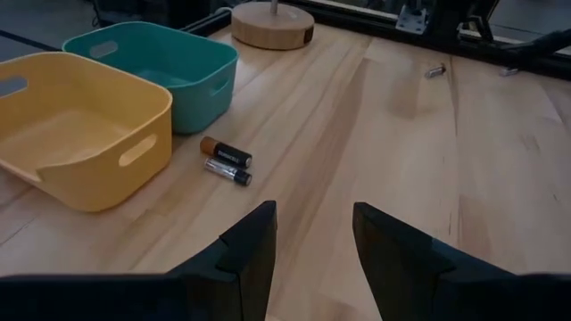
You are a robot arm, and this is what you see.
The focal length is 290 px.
Toward the teal tray near (187, 62): must the yellow plastic tray near (86, 137) shift left or right in the frame? -> right
Relative position in the image: is the Duracell battery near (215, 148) right or left of the yellow plastic tray near (86, 137)? -> right
Which way in the image, up or down, should the robot move the teal tray near (187, 62) to put it at the yellow plastic tray near (86, 137)? -> down
Within the camera frame, is the Duracell battery situated up or down from the teal tray near (187, 62)? -> down
Looking at this image, if the gripper moves 45cm forward, will the fingertips travel beyond the teal tray near (187, 62)? -> yes
